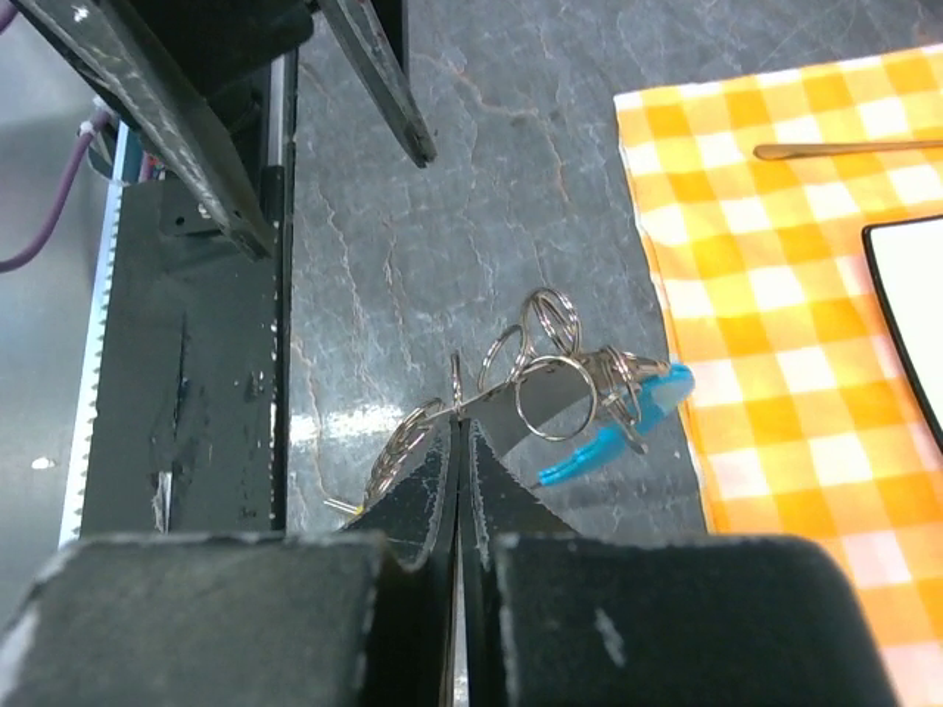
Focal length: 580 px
**Question:** My fingers vs the orange checked cloth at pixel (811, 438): how far apart, left to right, in cm?
**Answer:** 18.2 to the right

**Question:** Along the approach axis only, how far from the fingertips to the orange checked cloth, in cm? Number only.
**Answer:** 7.9

